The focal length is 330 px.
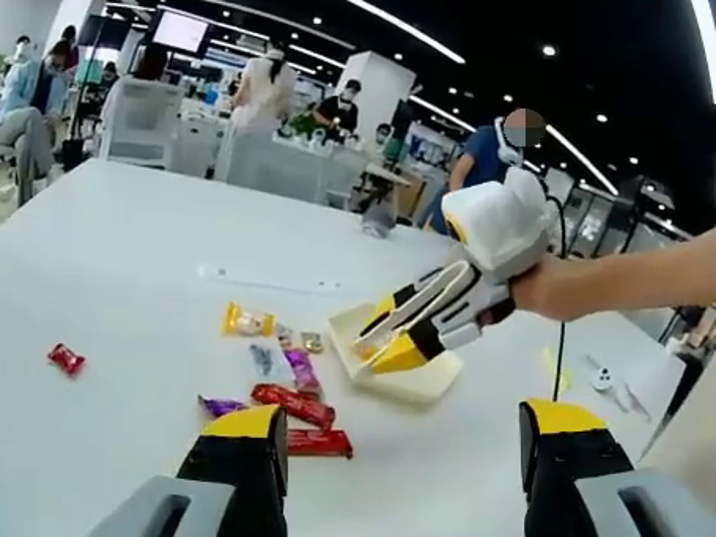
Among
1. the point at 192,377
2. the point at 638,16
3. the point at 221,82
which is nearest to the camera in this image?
the point at 192,377

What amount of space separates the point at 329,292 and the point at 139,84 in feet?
5.931

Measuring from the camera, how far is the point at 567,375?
2.018ft

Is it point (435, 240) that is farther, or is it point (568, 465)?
point (435, 240)

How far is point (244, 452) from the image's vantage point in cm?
8.2

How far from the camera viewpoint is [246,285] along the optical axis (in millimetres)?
548

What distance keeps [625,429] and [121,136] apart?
246.3cm

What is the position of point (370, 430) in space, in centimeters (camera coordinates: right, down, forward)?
(1.0, 18.9, 35.7)

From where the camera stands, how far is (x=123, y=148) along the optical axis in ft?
5.020

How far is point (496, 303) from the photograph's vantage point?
248 millimetres

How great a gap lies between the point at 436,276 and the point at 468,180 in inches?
62.19

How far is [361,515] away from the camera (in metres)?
0.247

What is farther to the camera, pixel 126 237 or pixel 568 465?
pixel 126 237

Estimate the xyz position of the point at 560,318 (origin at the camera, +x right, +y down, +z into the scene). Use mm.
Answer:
(185, 49, 265)

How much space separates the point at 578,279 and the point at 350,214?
3.433 ft

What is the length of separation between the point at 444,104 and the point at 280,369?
19.886ft

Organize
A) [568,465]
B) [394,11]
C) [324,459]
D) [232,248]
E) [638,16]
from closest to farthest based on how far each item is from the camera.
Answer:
[568,465]
[324,459]
[232,248]
[638,16]
[394,11]

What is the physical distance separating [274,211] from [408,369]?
779 millimetres

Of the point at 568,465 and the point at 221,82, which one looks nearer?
the point at 568,465

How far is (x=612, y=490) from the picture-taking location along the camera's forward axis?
0.146 ft

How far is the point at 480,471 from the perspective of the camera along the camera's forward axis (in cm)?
33.1

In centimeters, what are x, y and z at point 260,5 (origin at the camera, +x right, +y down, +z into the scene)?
(-175.7, -420.7, 402.8)

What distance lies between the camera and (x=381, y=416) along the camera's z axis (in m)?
0.382
